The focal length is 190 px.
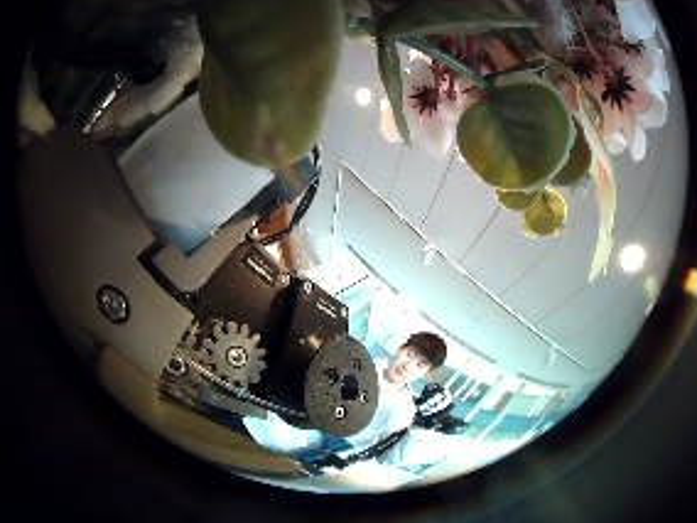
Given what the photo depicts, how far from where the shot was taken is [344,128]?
232.8 cm

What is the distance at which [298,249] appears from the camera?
20.483 feet

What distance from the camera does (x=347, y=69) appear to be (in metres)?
1.630

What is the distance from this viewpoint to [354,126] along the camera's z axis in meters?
2.133
